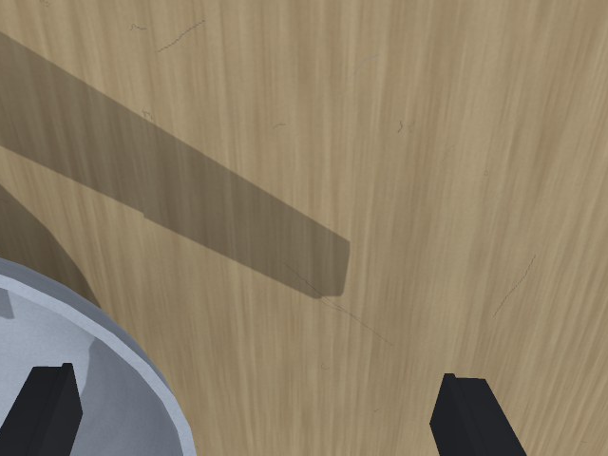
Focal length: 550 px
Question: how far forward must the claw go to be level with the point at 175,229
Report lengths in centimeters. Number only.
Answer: 2.4

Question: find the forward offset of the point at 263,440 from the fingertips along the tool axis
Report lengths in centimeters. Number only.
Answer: 2.6

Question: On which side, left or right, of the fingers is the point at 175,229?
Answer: left

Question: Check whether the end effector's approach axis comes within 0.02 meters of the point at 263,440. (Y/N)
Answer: N

